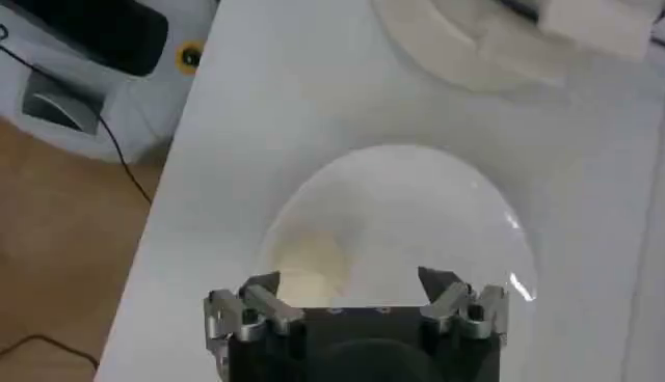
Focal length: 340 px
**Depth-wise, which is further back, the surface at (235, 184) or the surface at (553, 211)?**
the surface at (553, 211)

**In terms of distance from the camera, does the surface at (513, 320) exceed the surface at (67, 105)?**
no

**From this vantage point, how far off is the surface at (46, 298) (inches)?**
37.5 inches

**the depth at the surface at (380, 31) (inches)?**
15.6 inches

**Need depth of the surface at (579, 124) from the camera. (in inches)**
17.1 inches

